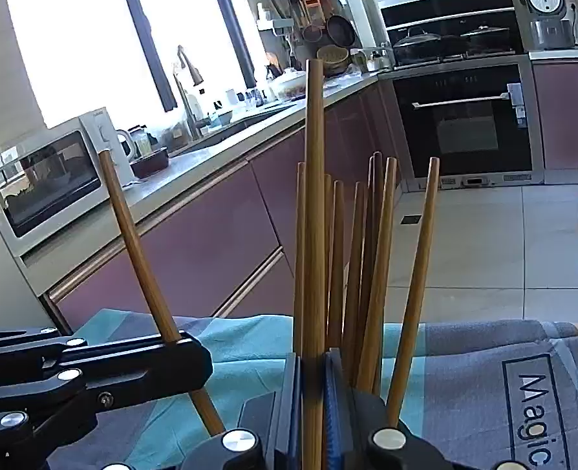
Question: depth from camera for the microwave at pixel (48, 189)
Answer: 82 cm or so.

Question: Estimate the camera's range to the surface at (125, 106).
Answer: I'd estimate 154 cm.

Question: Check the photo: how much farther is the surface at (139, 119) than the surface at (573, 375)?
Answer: 139 cm behind.

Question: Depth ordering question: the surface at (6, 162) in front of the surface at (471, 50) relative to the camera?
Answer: Yes.

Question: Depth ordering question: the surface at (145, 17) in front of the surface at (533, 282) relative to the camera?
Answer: No.

